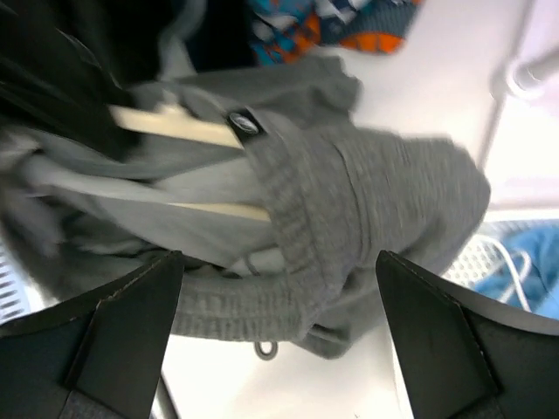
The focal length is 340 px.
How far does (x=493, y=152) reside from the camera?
16.49 inches

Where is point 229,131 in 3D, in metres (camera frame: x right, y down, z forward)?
(-0.026, -0.039, 0.164)

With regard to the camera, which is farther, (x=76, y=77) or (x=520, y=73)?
(x=520, y=73)

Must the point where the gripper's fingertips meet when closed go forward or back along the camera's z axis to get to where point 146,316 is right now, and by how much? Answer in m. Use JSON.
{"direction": "back", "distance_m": 0.040}

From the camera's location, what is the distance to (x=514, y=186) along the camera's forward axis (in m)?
0.436

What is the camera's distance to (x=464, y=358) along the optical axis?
0.078 metres

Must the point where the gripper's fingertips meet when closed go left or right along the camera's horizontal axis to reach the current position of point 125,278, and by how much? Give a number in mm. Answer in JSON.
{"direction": "left", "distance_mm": 48}

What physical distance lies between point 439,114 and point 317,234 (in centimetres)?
35.4

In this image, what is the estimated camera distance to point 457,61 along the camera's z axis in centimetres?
44.3

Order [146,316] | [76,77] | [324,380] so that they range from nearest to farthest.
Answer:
[146,316]
[76,77]
[324,380]

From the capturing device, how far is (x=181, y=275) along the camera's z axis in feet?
0.483

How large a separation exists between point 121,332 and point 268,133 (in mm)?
98

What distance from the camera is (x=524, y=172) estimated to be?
1.442 feet

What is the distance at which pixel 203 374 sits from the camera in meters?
0.388

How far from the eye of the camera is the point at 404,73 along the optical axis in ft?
1.424

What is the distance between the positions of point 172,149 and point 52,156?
0.067 meters

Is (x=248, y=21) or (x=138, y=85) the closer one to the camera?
(x=138, y=85)

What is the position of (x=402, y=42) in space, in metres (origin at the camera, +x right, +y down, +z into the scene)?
(0.146, -0.209, 0.414)

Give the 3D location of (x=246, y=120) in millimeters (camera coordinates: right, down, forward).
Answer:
(-16, -41, 152)

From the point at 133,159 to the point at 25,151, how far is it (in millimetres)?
56

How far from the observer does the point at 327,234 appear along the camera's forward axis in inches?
6.54

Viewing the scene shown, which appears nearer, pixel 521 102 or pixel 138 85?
pixel 138 85

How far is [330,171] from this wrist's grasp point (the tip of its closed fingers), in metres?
0.047

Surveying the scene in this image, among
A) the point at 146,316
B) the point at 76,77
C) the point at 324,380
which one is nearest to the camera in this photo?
the point at 146,316

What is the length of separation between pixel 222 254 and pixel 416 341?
135 millimetres

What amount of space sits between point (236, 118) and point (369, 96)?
322mm

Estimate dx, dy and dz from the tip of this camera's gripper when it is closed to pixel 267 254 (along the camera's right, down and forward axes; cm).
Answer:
(-0.7, 0.5, 5.7)
